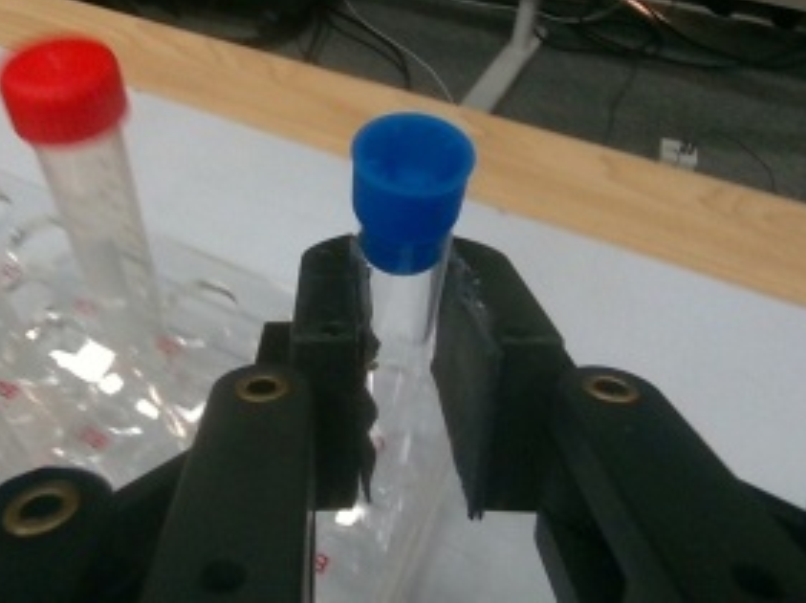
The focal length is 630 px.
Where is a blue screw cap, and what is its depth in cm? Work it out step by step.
Position in the image: (411, 150)
Edge pixels: (414, 113), (414, 271)
Size in the image = 271 - 113 = 158 px
Physical size ≈ 1.9 cm
Depth = focal length × physical size / size in the image = 630 × 1.9 / 158 = 7.6 cm
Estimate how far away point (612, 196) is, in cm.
30.8
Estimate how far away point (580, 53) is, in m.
1.610
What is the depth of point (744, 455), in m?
0.195
